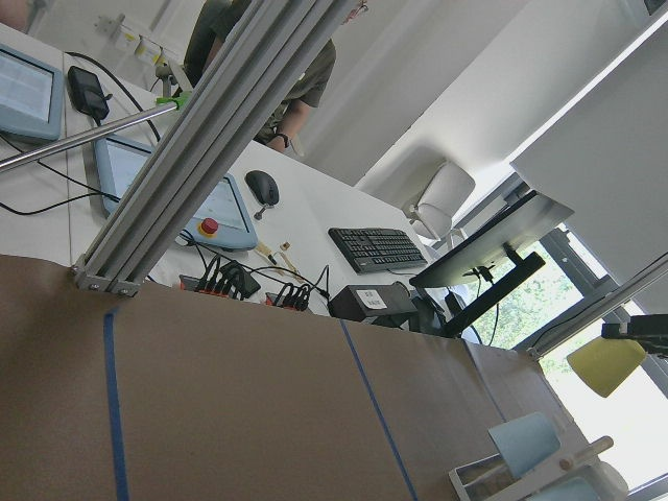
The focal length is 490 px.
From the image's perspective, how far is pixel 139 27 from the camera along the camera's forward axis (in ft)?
7.058

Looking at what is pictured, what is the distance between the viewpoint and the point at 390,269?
136.1 cm

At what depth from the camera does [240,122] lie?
433mm

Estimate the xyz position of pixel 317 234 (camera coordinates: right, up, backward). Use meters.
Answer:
(-0.042, 0.048, -1.223)

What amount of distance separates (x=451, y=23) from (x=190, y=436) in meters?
2.248

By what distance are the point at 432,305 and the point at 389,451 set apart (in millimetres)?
632

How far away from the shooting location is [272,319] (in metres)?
0.707

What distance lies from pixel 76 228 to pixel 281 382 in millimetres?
380

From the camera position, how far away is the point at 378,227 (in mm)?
1540

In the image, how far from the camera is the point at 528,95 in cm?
245.6

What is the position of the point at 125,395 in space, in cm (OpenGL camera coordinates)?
(-20.5, -13.9, -47.6)

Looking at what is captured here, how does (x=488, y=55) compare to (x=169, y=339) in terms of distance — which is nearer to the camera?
(x=169, y=339)

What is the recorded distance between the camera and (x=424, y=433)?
770 mm

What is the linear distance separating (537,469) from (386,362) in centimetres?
27.6

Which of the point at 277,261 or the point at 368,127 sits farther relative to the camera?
the point at 368,127

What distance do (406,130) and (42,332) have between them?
2.077 m

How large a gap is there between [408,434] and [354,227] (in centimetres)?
76.1

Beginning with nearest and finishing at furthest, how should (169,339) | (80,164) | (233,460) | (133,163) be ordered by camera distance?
(233,460)
(169,339)
(80,164)
(133,163)

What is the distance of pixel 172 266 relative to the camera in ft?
2.590

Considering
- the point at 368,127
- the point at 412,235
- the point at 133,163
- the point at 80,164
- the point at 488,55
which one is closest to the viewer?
the point at 80,164

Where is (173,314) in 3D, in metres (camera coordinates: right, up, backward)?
(-0.194, -0.074, -0.585)

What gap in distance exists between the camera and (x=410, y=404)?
0.800 metres
